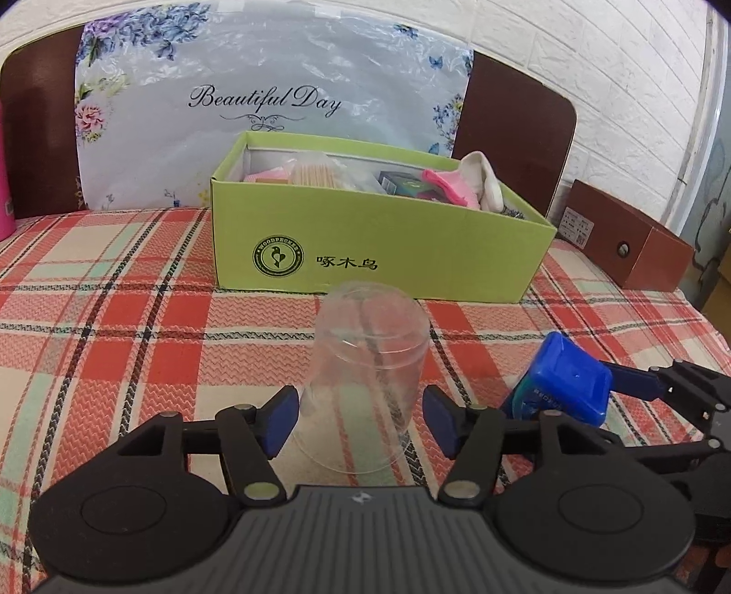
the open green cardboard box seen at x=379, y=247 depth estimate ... 10 inches
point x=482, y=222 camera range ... 10 inches
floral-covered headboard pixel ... x=274, y=105
